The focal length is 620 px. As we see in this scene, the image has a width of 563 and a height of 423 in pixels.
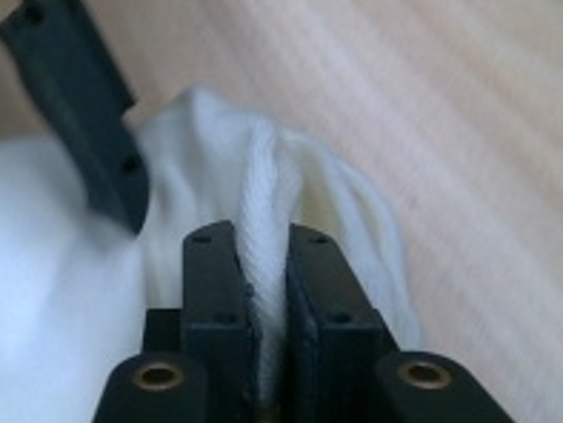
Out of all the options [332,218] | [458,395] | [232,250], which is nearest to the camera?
[458,395]

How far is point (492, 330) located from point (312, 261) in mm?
58

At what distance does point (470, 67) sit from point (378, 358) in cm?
9.7

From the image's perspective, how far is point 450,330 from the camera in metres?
0.124

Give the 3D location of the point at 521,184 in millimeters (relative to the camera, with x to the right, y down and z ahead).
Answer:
(50, -6, 137)

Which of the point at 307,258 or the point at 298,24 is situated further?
the point at 298,24

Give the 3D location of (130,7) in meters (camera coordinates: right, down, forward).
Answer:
(-0.036, -0.049, 0.146)

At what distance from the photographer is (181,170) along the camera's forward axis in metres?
0.100

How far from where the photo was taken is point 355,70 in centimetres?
14.5

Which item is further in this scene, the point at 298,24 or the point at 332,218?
the point at 298,24

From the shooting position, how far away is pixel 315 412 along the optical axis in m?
0.070

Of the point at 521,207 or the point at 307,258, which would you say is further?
the point at 521,207

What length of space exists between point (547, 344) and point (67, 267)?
0.091 meters

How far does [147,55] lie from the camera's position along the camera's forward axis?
0.141m

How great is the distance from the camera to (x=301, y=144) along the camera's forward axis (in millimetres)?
113

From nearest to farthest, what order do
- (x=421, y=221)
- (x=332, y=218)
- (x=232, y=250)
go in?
(x=232, y=250) → (x=332, y=218) → (x=421, y=221)

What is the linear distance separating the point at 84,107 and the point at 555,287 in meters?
0.097

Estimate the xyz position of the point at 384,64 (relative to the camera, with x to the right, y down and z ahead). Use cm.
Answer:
(2.3, -3.3, 14.6)

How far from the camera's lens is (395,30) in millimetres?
150

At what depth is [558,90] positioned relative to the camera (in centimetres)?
14.7

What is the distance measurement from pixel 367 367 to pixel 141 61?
9.7 centimetres

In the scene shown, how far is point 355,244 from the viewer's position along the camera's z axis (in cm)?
10.7

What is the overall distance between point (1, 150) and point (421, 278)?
0.273ft
